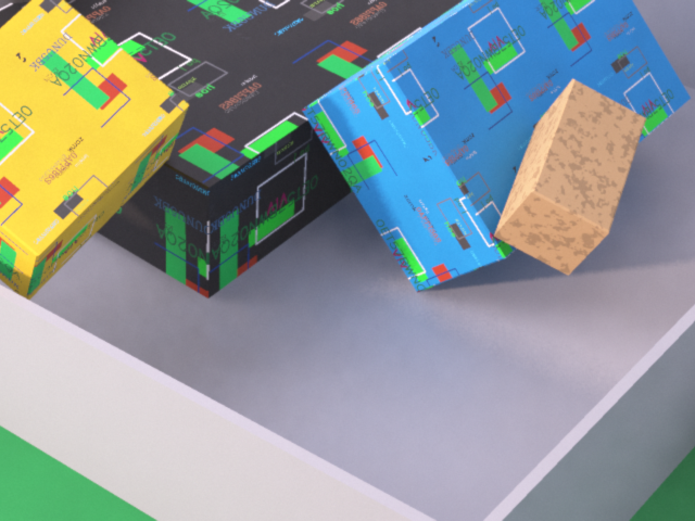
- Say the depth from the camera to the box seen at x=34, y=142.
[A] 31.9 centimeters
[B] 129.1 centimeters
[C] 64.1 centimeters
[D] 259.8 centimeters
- [C]
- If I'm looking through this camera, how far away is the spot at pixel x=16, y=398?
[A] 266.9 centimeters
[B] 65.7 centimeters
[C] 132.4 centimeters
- [B]
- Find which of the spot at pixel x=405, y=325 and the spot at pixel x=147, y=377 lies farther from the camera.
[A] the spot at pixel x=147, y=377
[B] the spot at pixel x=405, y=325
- [B]
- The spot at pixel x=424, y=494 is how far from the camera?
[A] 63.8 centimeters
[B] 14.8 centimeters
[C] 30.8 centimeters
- [A]
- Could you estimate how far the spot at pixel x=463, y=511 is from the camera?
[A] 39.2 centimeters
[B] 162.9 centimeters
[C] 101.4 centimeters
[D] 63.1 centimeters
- [D]
